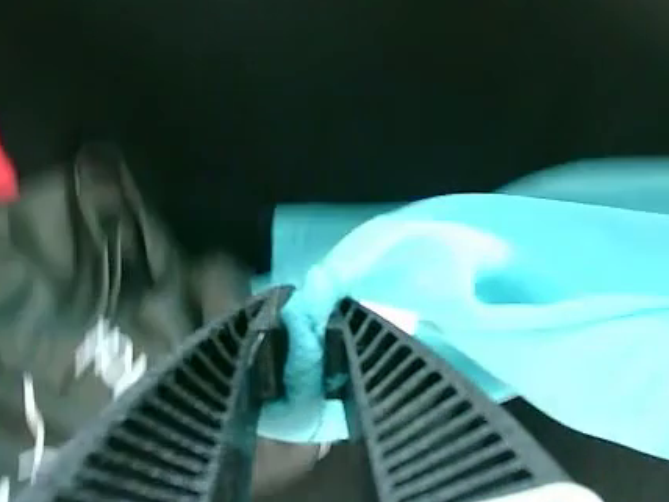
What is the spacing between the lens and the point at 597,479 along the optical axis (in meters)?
0.30

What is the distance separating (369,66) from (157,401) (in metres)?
0.28

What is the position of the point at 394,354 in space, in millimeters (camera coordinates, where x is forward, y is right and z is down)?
(112, 10, 16)

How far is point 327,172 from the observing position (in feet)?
1.16

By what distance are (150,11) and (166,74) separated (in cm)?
3.2

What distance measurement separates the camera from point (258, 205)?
0.35 metres

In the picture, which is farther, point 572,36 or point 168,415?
point 572,36

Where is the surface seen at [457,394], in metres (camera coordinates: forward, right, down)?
(0.099, 0.017, 0.020)

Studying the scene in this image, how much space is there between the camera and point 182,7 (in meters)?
0.35

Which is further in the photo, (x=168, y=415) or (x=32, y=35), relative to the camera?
(x=32, y=35)

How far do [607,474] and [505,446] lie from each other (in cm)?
24.4

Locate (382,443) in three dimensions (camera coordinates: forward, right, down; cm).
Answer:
(9.3, 0.6, 2.5)

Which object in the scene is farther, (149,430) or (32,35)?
(32,35)

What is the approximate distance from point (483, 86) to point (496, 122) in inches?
0.78

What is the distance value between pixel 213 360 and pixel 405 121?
0.841ft

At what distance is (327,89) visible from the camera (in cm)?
35.5

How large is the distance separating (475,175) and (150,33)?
0.17 m

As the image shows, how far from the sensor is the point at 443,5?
355mm

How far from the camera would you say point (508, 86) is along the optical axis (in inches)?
13.67

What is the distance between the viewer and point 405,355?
11.3 cm

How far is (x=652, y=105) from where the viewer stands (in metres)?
0.34
